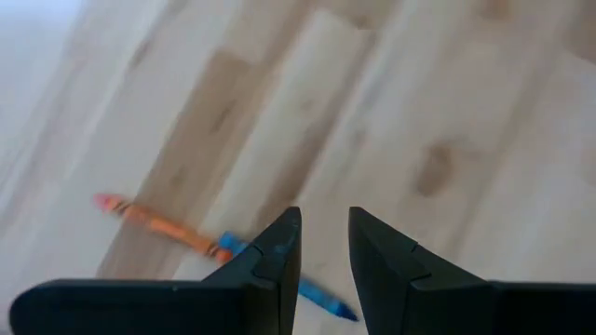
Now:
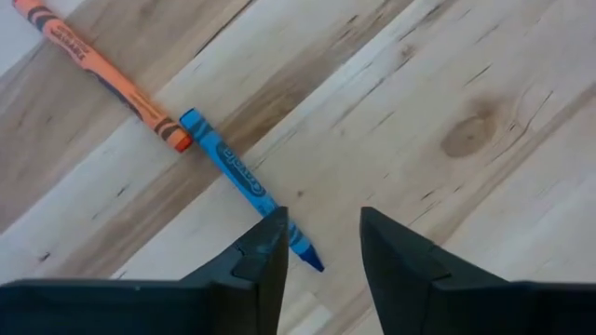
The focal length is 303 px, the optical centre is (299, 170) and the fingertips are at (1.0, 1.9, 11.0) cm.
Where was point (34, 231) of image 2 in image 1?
out of view
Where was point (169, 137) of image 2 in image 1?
[216, 256]
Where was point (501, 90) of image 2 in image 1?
[446, 136]
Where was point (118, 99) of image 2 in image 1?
[176, 242]
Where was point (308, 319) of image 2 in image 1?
out of view
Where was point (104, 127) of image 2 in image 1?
[172, 263]
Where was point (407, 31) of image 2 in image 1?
[353, 118]
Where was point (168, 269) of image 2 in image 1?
out of view
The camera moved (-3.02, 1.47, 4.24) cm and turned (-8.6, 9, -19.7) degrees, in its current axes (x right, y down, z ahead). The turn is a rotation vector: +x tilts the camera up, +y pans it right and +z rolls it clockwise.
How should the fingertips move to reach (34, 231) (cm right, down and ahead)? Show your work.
In image 1: out of view, so can't triangulate
Depth by eye ≈ 12.8 cm
Right of the camera ≈ -11.4 cm
Down from the camera ≈ 2.6 cm
Offset = (right, down, depth) - fingertips = (-11.4, 2.6, 12.8) - (1.0, 1.9, 11.0) = (-12.4, 0.7, 1.8) cm
Would closing now pinch that exact spot? no
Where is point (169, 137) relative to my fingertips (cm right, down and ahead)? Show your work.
In image 1: (216, 256)
Lens distortion: small
With the camera's turn undone = (216, 256) rotated by (8.6, -9, 19.7) degrees = (148, 171)
Shift in y = 171 - 137 = 34 px
Pixels from centre = 171 - 170 = 1 px
Depth = (focal length · move down - pixels from centre · move ahead) / shift = (303 · 1.47 - 1 · 4.24) / 34 = (445.41 - 4.24) / 34 = 441.17 / 34 = 13.0 cm
Right of the camera = (x - centre x) · depth / focal length = (169 - 299) · 13.0 / 303 = -5.6 cm
Down from the camera = (y - centre y) · depth / focal length = (137 - 170) · 13.0 / 303 = -1.4 cm
Offset = (right, down, depth) - fingertips = (-5.6, -1.4, 13.0) - (1.0, 1.9, 11.0) = (-6.6, -3.3, 2.0) cm
Would closing now pinch that exact spot? no
